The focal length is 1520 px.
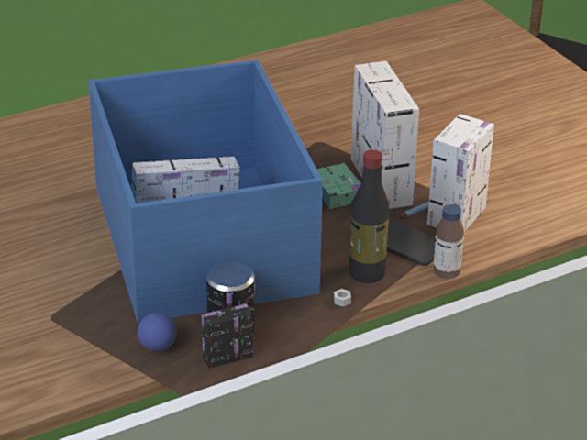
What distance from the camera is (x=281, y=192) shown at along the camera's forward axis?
7.668 feet

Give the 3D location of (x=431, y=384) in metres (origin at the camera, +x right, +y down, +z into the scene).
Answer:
(0.183, 0.218, 2.013)

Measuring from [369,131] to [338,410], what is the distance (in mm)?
828

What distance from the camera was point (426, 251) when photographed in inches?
100.64

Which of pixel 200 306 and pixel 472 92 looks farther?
pixel 472 92

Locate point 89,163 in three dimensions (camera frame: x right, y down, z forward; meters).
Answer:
(-0.375, -0.104, 2.786)

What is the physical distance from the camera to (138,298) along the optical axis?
2376 millimetres

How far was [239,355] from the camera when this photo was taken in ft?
7.62

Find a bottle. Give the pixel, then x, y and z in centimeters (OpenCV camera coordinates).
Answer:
(448, 243), at (25.3, 3.8, 246.8)

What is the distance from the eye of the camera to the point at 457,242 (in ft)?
8.10

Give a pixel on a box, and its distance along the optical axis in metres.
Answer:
(385, 128), 2.575 metres

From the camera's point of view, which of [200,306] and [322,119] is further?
[322,119]

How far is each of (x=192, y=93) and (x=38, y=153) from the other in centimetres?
34.8

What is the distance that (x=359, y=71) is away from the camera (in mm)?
2676

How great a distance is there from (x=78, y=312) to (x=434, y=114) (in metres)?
0.88

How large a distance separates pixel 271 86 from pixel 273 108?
0.05 metres

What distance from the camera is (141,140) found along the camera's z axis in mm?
2679

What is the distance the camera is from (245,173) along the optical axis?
108.54 inches

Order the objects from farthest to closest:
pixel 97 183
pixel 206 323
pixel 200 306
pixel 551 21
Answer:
pixel 551 21 → pixel 97 183 → pixel 200 306 → pixel 206 323
